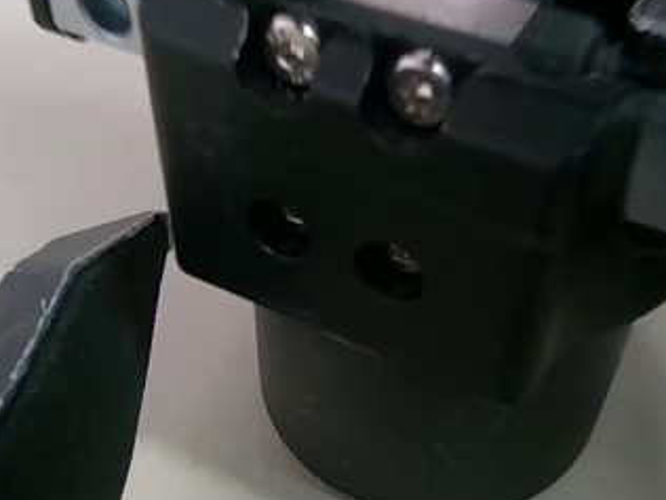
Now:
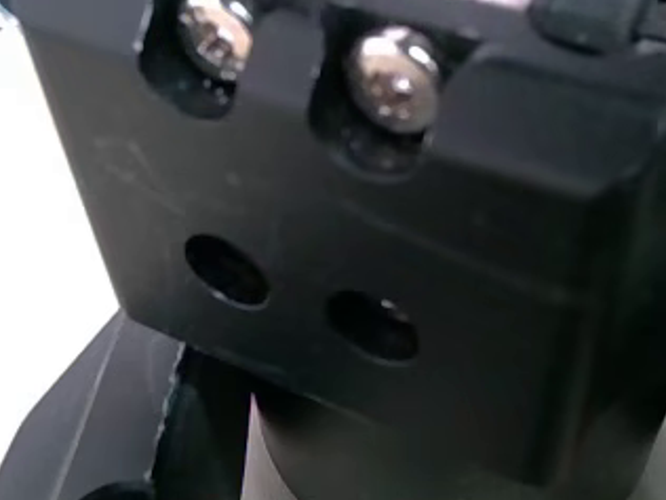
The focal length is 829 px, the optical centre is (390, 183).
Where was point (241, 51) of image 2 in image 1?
[310, 63]
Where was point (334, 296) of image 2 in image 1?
[361, 248]
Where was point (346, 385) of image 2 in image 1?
[362, 326]
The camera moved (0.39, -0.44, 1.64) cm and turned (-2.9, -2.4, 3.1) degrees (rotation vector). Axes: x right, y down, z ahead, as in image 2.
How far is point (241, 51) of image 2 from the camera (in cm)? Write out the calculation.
Same point in image 1: (310, 63)
Lens distortion: small
With the camera's turn undone = (310, 63) rotated by (2.9, 2.4, -3.1) degrees = (337, 24)
Shift in x = 337 - 241 = 96 px
Pixels from centre = 337 - 390 = -53 px
Depth = (focal length * move right - pixels from centre * move ahead) / shift = (829 * 0.39 - (-53) * 1.64) / 96 = (323.31 - (-86.92)) / 96 = 410.23 / 96 = 4.3 cm
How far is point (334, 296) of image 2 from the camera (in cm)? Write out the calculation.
Same point in image 1: (361, 248)
Lens distortion: small
With the camera's turn undone = (361, 248) rotated by (2.9, 2.4, -3.1) degrees = (398, 206)
Shift in y = 206 - 296 = -90 px
Pixels from centre = 206 - 183 = 23 px
Depth = (focal length * move down - pixels from centre * move ahead) / shift = (829 * (-0.44) - 23 * 1.64) / (-90) = (-364.76 - 37.72) / (-90) = -402.48 / (-90) = 4.5 cm
